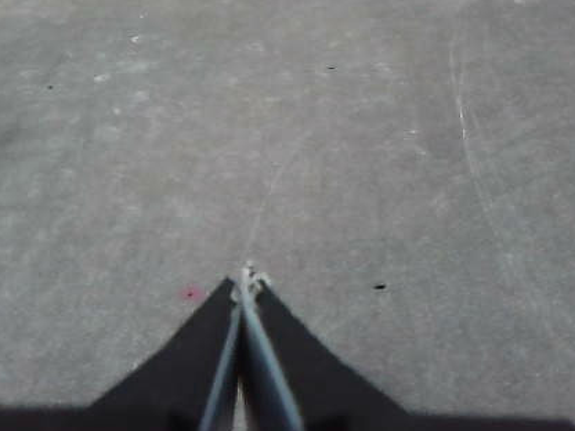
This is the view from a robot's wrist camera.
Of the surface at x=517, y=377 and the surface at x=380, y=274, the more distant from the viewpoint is the surface at x=380, y=274.
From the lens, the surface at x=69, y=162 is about 391 mm away.
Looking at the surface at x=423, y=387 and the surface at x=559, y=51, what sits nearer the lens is the surface at x=423, y=387.
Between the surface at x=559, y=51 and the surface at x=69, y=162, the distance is 373 mm.
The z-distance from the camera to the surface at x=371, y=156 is 383 mm.
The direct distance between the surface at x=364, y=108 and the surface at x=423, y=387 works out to 227 mm.
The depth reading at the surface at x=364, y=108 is 431 mm.
